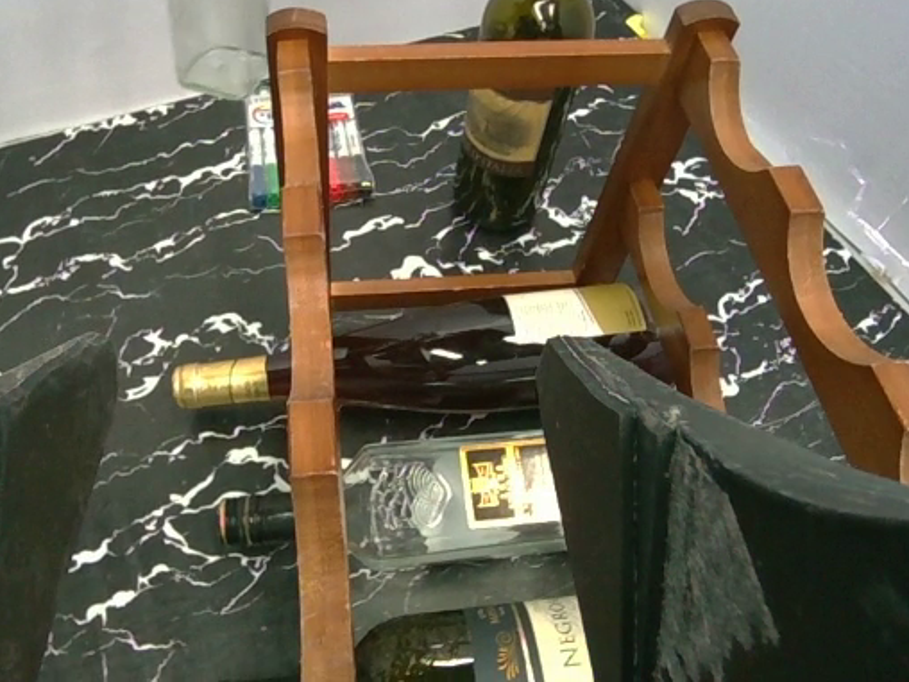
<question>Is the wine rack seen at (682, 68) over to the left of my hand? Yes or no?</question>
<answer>no</answer>
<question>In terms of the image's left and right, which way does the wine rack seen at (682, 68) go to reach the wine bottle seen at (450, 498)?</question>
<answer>left</answer>
